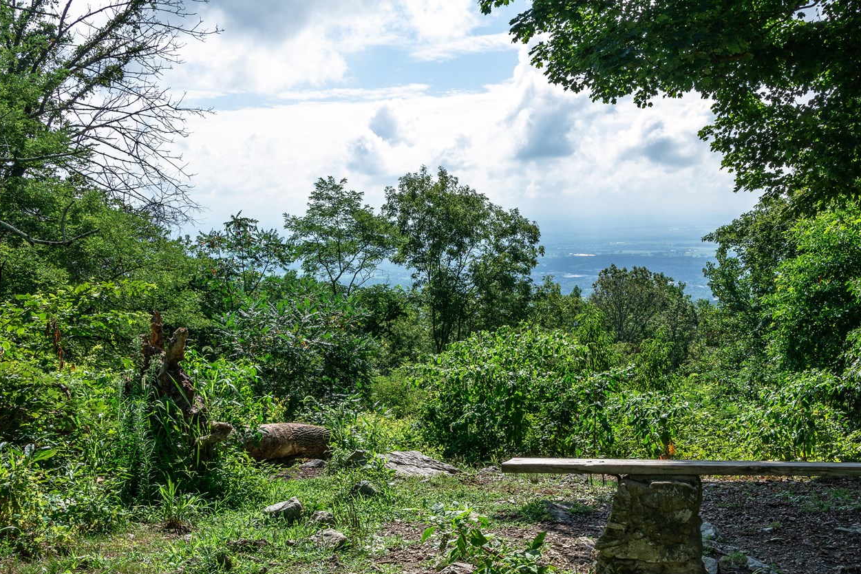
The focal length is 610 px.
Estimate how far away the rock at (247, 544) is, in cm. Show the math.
Endpoints: (226, 544), (267, 544)
Physical size ≈ 27.5 cm
Size in the image = 267 - 226 = 41 px
Depth = focal length * physical size / size in the image = 610 * 27.5 / 41 = 409.1 cm
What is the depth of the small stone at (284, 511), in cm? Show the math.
Endpoints: (265, 513), (299, 500)
Physical size ≈ 27.9 cm
Size in the image = sqrt((299 - 265)^2 + (513 - 500)^2) = 36 px
Depth = focal length * physical size / size in the image = 610 * 27.9 / 36 = 472.8 cm
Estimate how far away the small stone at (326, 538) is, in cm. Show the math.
Endpoints: (314, 534), (346, 544)
Physical size ≈ 23.7 cm
Size in the image = sqrt((346 - 314)^2 + (544 - 534)^2) = 34 px
Depth = focal length * physical size / size in the image = 610 * 23.7 / 34 = 425.2 cm
